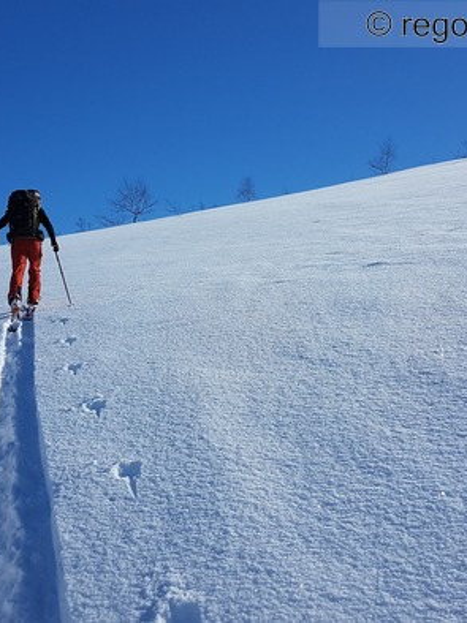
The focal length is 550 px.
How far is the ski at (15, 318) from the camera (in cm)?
594.9
